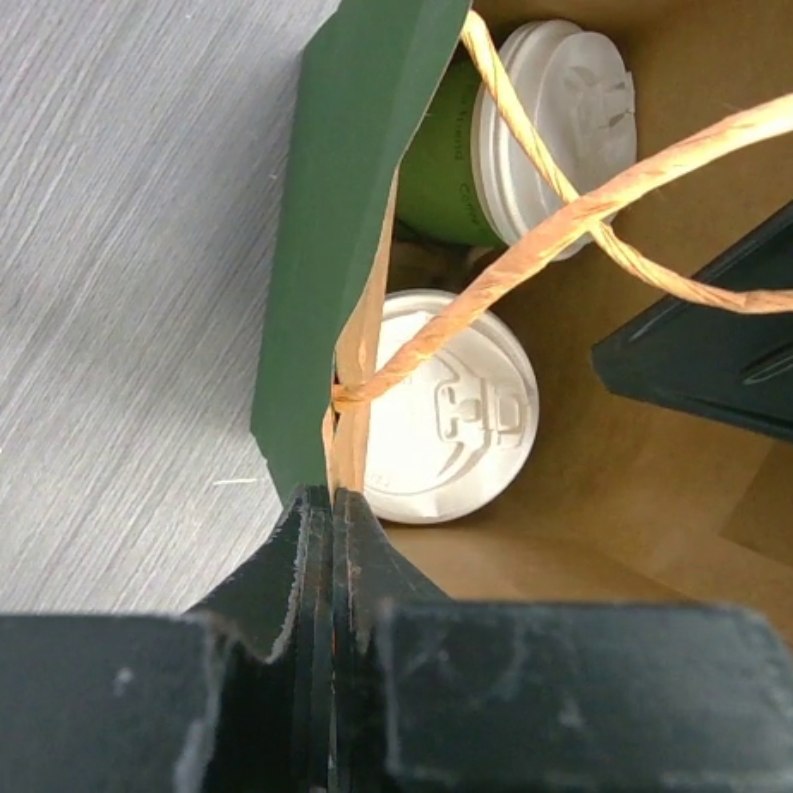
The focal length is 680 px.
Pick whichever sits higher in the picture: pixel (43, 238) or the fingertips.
pixel (43, 238)

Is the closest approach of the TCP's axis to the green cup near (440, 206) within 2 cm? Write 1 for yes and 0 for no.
0

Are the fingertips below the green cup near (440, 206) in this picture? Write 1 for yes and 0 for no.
1

